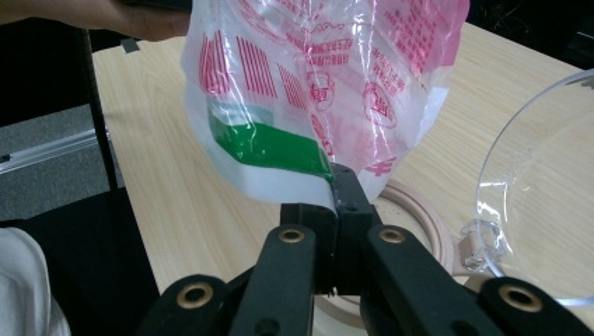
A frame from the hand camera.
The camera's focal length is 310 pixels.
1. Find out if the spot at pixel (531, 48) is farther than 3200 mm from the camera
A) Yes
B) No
B) No
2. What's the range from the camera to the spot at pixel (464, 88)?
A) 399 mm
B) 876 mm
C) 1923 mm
A) 399 mm
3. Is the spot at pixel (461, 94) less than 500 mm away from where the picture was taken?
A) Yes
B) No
A) Yes
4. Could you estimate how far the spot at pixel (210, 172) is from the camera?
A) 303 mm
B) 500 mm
A) 303 mm
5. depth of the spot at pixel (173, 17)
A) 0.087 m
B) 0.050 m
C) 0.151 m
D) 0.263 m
C) 0.151 m
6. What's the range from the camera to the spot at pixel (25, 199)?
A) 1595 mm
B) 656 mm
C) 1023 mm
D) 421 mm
C) 1023 mm
